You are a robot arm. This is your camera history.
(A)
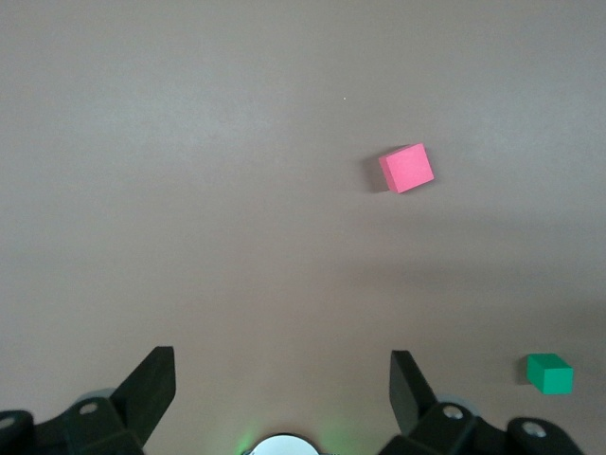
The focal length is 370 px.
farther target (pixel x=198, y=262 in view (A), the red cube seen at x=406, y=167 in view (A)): Pixel x=198, y=262 in view (A)
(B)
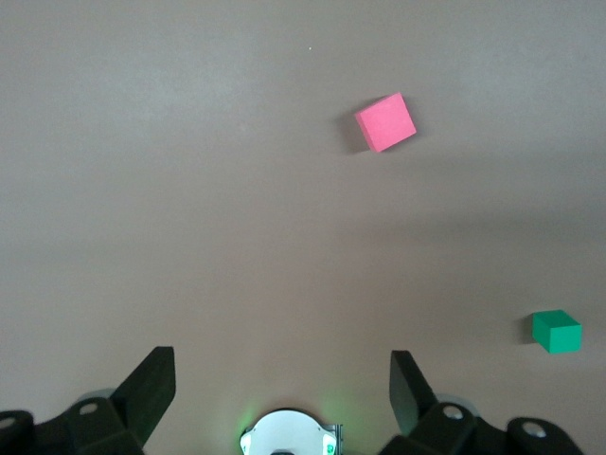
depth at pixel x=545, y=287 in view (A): 0.65 m
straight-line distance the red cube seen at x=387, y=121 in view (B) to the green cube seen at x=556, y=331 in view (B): 0.44 m
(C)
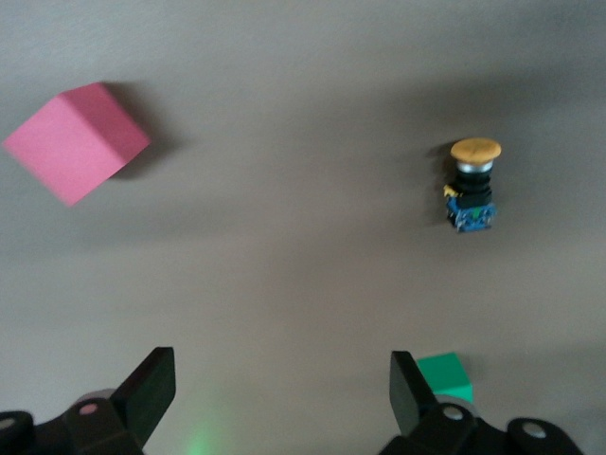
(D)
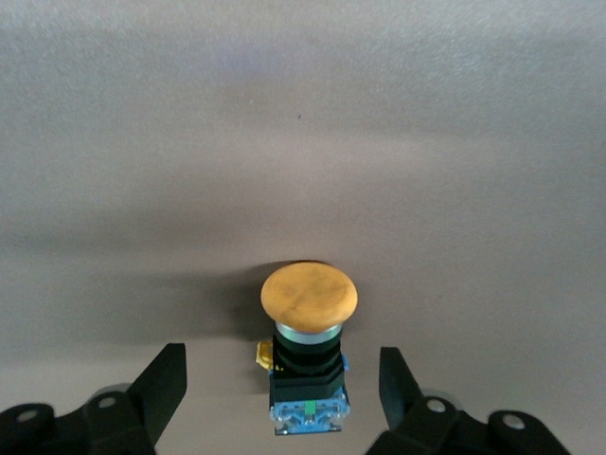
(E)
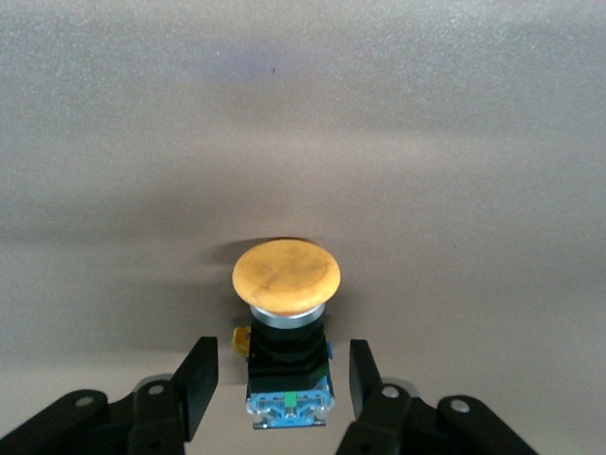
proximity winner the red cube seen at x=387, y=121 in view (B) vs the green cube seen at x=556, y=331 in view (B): The red cube
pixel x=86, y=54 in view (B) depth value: 0.53 m
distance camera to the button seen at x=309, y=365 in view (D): 0.15 m
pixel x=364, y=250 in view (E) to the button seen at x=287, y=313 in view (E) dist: 0.04 m
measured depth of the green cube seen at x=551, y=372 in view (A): 0.63 m
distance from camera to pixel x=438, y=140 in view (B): 0.56 m
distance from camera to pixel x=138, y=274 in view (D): 0.16 m
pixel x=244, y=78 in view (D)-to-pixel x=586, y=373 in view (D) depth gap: 0.08 m
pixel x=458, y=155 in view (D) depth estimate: 0.15 m
